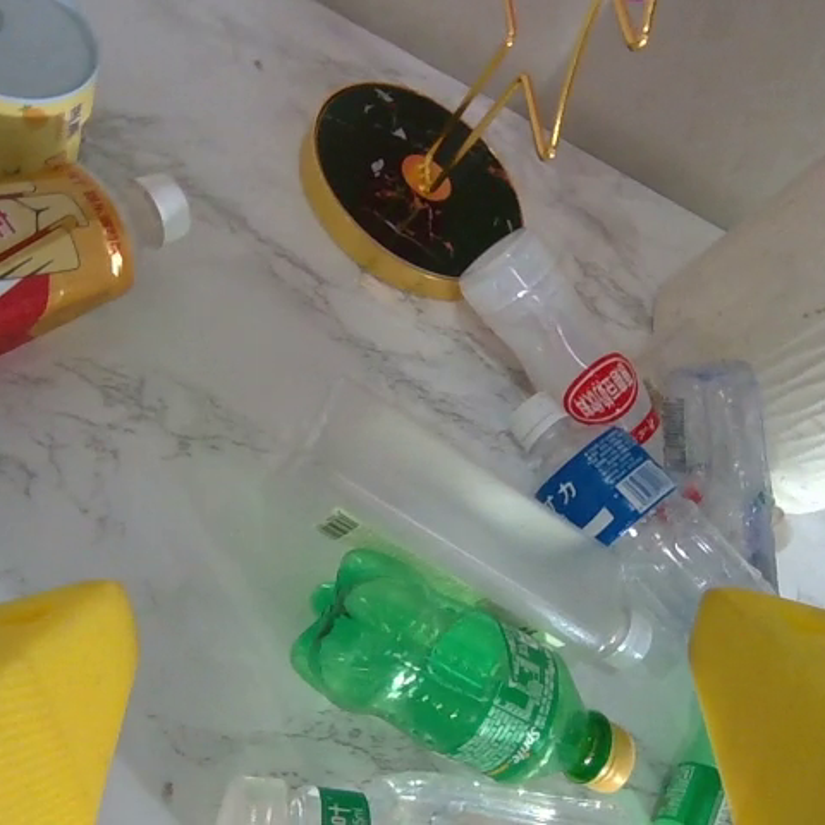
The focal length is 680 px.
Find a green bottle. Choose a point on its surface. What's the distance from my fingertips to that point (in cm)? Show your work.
Where the fingertips would meet: at (413, 619), depth ≈ 9.5 cm
Green bottle: at (415, 657), depth ≈ 25.8 cm
Forward = object depth - fingertip depth = 25.8 - 9.5 = 16.3 cm
Right of the fingertips ≈ 0.2 cm
Down from the fingertips ≈ 6.6 cm
Distance = √(forward² + right² + down²) = √(16.3² + 0.2² + 6.6²) = 17.6 cm
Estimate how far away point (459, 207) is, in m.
0.43
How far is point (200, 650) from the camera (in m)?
0.27
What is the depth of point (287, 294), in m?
0.36
